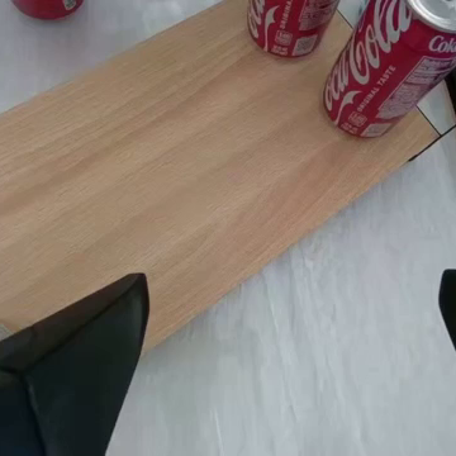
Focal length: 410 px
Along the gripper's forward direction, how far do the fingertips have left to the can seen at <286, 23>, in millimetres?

Close to 234 millimetres.

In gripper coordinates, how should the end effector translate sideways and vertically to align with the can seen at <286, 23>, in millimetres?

You'd move 14 millimetres right and 92 millimetres up.

